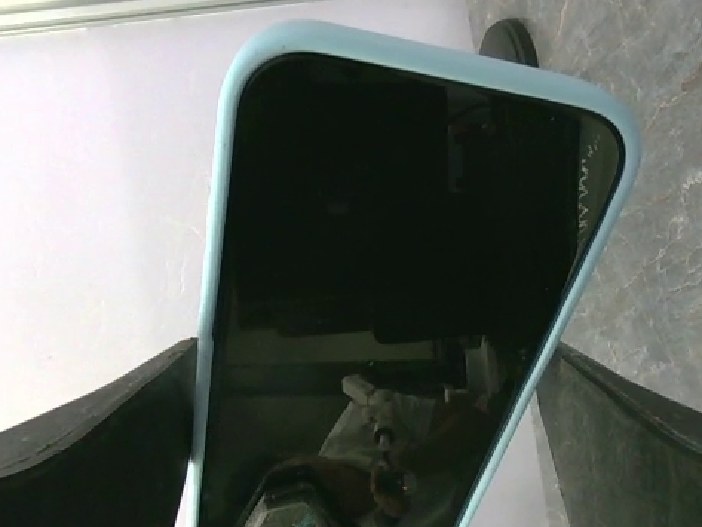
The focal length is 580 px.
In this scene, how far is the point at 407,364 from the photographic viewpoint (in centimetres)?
12.6

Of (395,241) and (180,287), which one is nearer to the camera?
(395,241)

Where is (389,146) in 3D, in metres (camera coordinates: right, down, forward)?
(0.007, -0.020, 0.100)

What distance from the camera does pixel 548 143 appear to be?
0.327 ft

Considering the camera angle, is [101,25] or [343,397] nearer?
[343,397]

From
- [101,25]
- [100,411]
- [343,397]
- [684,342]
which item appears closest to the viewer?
[100,411]

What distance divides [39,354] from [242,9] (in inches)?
17.61

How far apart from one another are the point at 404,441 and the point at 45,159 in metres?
0.64

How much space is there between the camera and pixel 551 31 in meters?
0.43

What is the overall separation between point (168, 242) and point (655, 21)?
526 millimetres

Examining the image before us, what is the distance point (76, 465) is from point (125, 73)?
0.66 metres

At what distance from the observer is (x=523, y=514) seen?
69.3cm

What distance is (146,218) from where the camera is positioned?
2.169ft

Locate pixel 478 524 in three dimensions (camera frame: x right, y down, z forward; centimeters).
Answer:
(15.5, 31.6, 69.0)

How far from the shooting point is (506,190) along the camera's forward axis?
0.342ft

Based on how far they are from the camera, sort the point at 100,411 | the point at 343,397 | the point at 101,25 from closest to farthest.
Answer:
the point at 100,411 < the point at 343,397 < the point at 101,25

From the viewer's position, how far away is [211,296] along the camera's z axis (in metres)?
0.11

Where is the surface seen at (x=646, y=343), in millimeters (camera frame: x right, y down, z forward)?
(192, 52, 367)

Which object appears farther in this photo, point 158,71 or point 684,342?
point 158,71

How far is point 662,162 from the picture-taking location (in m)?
0.32

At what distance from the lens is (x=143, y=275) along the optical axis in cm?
66.3

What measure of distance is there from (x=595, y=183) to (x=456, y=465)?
0.258 feet

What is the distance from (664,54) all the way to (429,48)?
0.27 meters
